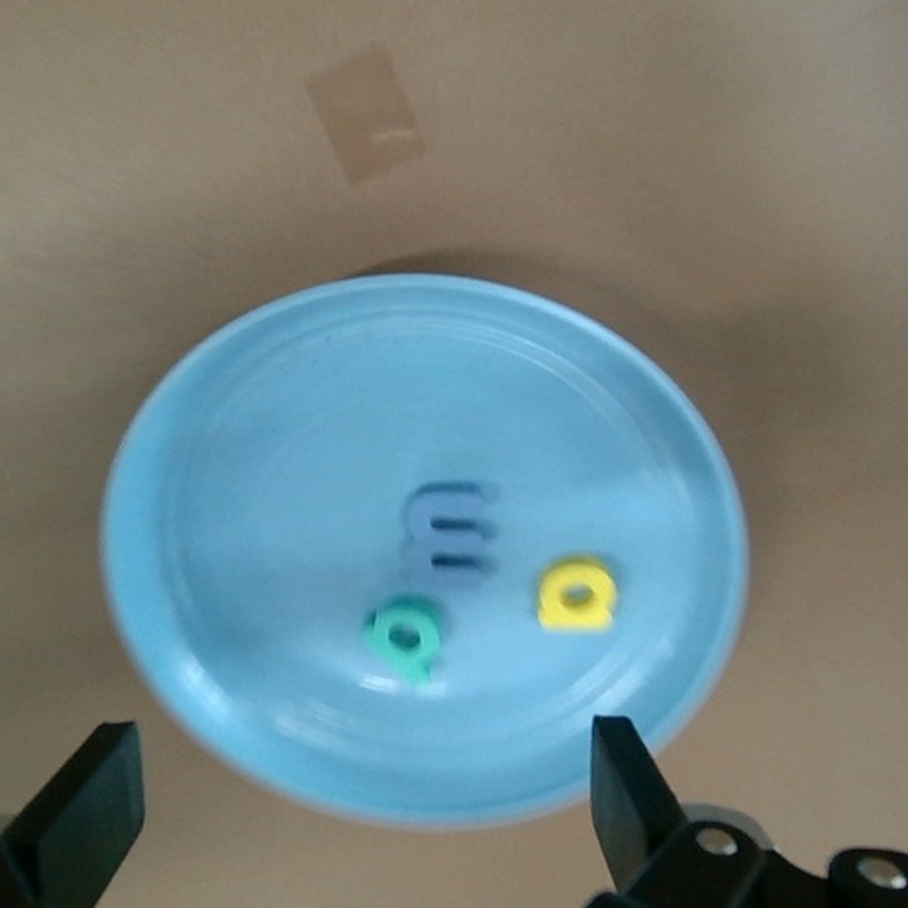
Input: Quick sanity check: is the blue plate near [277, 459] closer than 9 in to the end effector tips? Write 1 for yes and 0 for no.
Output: 1
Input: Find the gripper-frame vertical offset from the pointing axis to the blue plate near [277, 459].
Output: 2.0 in up
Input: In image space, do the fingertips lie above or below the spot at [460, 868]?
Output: above
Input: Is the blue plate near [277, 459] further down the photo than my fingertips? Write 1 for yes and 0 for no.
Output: 0
